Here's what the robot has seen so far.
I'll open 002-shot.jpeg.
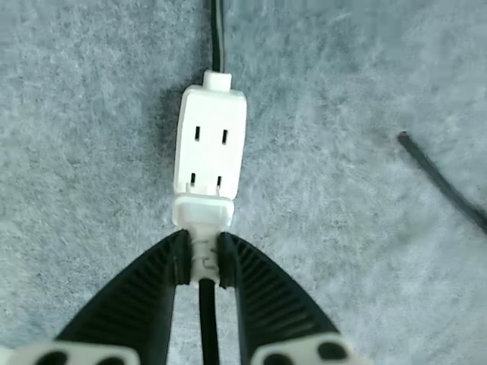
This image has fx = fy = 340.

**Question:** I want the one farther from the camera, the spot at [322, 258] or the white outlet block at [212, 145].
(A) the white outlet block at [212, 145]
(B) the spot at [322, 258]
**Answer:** (B)

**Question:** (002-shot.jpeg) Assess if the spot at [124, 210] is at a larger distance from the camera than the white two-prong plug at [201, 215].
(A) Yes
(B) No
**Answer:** (A)

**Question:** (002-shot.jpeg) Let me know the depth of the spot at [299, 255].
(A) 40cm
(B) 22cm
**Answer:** (B)

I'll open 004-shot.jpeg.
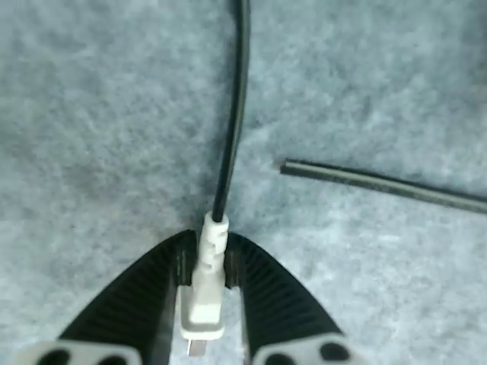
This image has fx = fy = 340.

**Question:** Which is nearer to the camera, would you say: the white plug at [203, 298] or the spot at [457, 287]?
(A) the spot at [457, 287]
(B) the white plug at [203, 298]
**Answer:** (B)

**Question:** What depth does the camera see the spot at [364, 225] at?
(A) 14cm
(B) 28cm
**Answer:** (A)

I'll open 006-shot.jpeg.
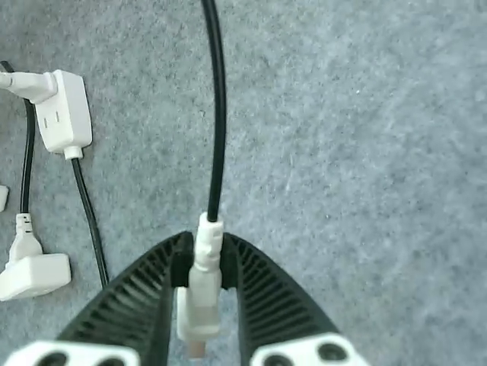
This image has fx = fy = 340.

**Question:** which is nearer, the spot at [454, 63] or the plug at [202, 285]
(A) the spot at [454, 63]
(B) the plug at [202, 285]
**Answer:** (B)

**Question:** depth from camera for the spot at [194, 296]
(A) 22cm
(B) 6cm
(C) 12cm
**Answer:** (C)

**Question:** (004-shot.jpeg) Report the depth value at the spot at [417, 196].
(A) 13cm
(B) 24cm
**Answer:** (A)

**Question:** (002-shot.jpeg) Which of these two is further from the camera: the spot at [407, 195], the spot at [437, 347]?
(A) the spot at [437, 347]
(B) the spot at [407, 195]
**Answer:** (A)

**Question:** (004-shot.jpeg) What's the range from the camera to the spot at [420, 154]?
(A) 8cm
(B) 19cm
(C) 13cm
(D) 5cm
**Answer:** (C)

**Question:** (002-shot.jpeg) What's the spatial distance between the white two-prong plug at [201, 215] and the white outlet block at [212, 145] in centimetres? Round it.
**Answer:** 3cm

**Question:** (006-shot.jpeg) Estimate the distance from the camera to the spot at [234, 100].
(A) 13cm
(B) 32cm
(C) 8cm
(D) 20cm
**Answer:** (D)

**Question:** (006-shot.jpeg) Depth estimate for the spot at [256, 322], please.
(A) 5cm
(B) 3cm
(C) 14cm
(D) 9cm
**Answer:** (D)

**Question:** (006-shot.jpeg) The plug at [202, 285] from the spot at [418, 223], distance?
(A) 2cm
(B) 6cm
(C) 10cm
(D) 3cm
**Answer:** (C)

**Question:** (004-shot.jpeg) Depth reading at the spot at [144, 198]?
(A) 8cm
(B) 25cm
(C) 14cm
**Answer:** (C)

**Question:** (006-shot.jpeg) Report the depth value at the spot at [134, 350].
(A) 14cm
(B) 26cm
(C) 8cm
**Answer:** (C)

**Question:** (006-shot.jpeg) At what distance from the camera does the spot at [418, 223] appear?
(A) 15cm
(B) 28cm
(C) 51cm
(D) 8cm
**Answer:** (A)

